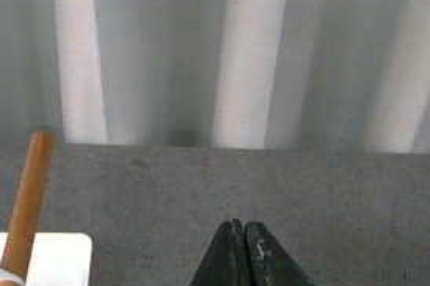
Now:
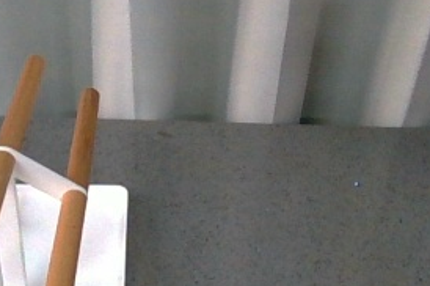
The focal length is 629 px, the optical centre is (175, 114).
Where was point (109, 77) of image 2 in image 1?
[77, 98]
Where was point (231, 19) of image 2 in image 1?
[216, 34]
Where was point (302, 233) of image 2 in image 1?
out of view
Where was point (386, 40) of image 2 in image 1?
[393, 58]
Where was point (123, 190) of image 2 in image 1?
[86, 240]
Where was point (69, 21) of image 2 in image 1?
[32, 35]
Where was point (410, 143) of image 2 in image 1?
[418, 175]
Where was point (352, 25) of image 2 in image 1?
[354, 42]
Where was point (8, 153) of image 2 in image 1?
out of view
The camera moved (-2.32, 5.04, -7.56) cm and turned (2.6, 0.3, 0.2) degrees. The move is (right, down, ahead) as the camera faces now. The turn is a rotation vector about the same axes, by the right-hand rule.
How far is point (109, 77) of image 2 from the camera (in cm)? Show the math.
Match in image 1: (77, 98)
Lens distortion: small
With the camera's turn undone = (77, 98) rotated by (-2.6, -0.3, -0.2) degrees = (74, 127)
Disparity in y = 127 - 77 = 50 px
Pixels from centre = 127 - 114 = 13 px
Depth = (focal length × move down - pixels from centre × move ahead) / disparity = (629 × 5.04 - 13 × (-7.56)) / 50 = (3170.16 - (-98.28)) / 50 = 3268.44 / 50 = 65.4 cm
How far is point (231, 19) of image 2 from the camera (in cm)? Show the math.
Match in image 1: (216, 34)
Lens distortion: small
With the camera's turn undone = (216, 34) rotated by (-2.6, -0.3, -0.2) degrees = (212, 63)
Disparity in y = 63 - 19 = 44 px
Pixels from centre = 63 - 114 = -51 px
Depth = (focal length × move down - pixels from centre × move ahead) / disparity = (629 × 5.04 - (-51) × (-7.56)) / 44 = (3170.16 - 385.56) / 44 = 2784.6 / 44 = 63.3 cm
